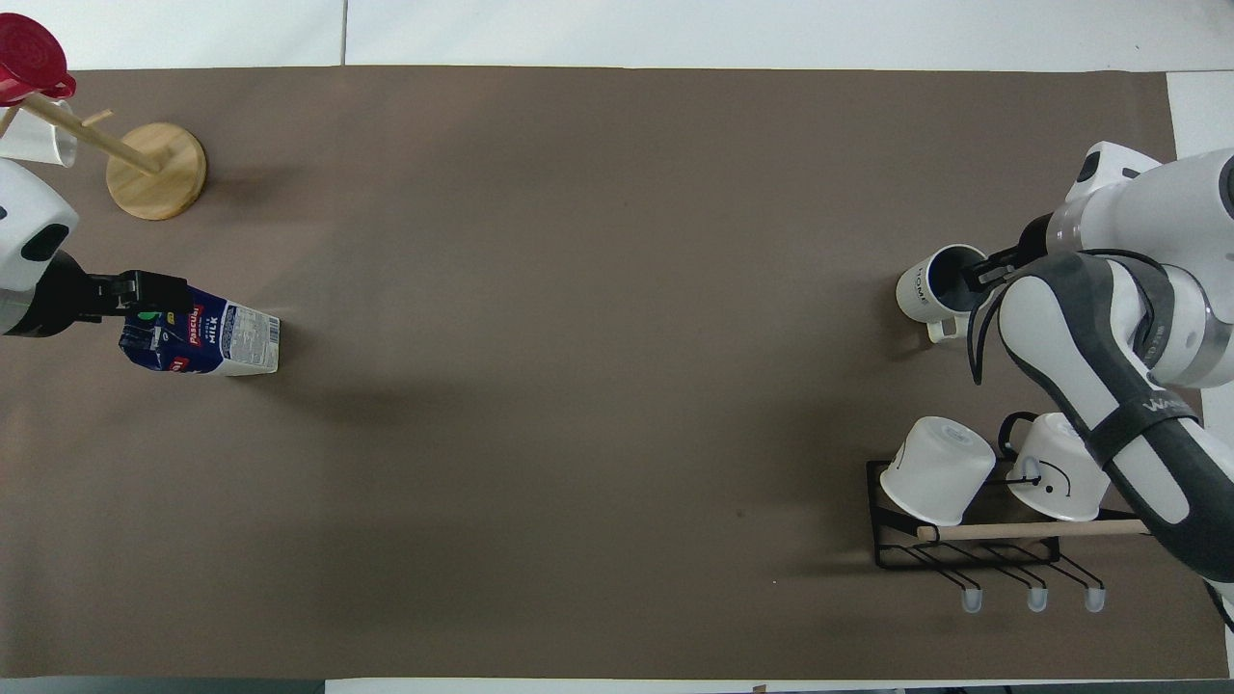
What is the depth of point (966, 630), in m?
0.816
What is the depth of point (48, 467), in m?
0.842
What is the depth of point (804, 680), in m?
0.813
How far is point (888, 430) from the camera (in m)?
0.844
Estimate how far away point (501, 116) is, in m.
0.889
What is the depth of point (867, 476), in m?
0.834
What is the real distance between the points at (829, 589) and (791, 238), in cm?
44.9
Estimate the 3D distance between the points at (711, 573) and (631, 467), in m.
0.163
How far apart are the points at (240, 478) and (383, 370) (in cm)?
22.3
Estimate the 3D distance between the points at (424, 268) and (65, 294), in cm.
40.9
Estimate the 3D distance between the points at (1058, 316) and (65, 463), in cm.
110.3
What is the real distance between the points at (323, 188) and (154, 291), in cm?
35.6
